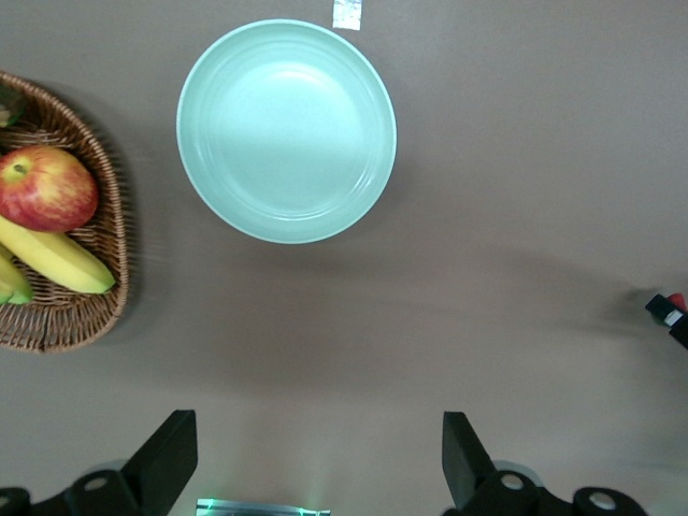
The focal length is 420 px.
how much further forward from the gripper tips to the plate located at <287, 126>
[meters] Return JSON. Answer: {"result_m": 0.246}
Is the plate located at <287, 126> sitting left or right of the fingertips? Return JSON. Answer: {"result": "left"}
